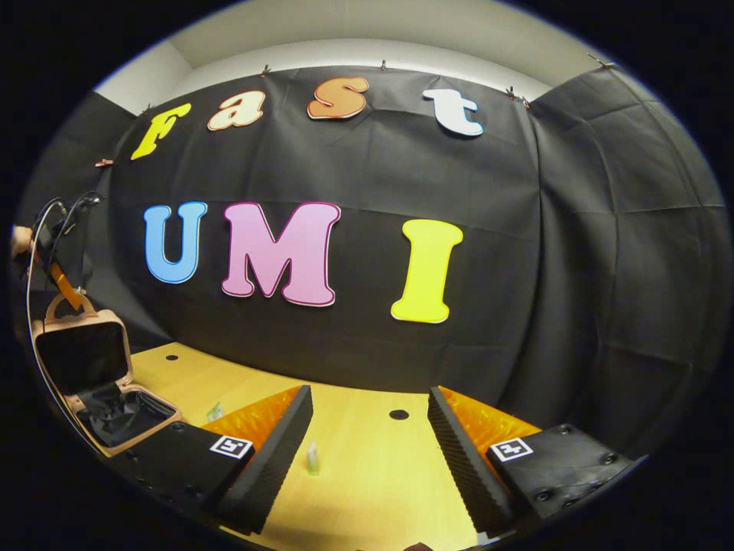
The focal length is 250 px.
[request] please estimate depth for the spot at pixel column 183, row 292
A. 40.5 cm
B. 65.8 cm
[reply] B
[request] Roughly how far is the spot at pixel column 300, row 115 from the spot at pixel column 539, row 138 in the actual scene?
A. 14.7 cm
B. 26.3 cm
C. 47.3 cm
D. 85.0 cm
[reply] D
[request] Compute the depth of the spot at pixel column 513, row 399 in camera coordinates.
A. 24.7 cm
B. 92.6 cm
C. 59.6 cm
D. 38.4 cm
[reply] C
[request] What is the depth value of the spot at pixel column 518, row 377?
A. 60.9 cm
B. 105.4 cm
[reply] A
[request] Checking: how far is the spot at pixel column 518, row 377 from the spot at pixel column 502, row 359?
A. 10.1 cm
B. 14.3 cm
[reply] A
[request] In this picture, how far from the camera is the spot at pixel column 300, row 115?
A. 29.9 cm
B. 60.2 cm
[reply] B
[request] What distance is the spot at pixel column 174, row 320 from the camera at?
A. 32.8 cm
B. 154.2 cm
C. 71.1 cm
D. 334.4 cm
[reply] C
[request] Estimate the distance from the camera to the spot at pixel column 539, row 138.
A. 36.7 cm
B. 59.4 cm
[reply] B
